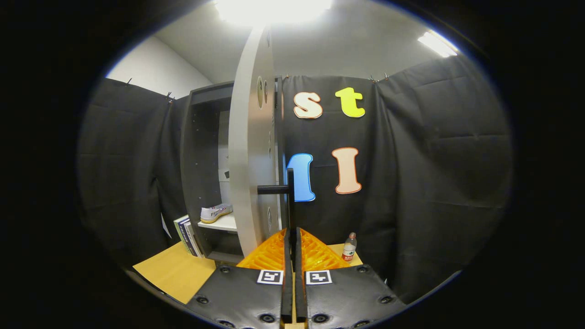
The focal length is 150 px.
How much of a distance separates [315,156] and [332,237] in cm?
28.6

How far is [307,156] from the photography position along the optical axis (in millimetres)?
398

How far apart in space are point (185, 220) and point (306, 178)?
1.071ft

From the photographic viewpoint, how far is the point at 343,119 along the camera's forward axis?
390 mm

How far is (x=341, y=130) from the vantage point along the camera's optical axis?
392 millimetres

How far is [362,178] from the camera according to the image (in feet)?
1.28

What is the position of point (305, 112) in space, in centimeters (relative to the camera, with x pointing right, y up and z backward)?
(2.6, 18.7, -39.3)

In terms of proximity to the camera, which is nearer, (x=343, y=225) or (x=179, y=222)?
(x=179, y=222)

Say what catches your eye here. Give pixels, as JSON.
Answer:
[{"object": "cabinet", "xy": [201, 151]}, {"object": "table", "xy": [176, 269]}]

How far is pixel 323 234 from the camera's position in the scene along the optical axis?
1.335ft

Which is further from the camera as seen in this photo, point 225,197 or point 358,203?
point 358,203

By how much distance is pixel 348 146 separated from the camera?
0.39 m

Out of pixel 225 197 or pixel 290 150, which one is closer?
pixel 225 197

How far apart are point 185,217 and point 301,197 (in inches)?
12.10

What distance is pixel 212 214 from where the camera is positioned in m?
0.21

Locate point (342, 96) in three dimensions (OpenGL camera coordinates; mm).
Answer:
(138, 259, -388)

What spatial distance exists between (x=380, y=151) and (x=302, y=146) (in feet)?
0.74

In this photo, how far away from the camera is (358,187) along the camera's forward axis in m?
0.39
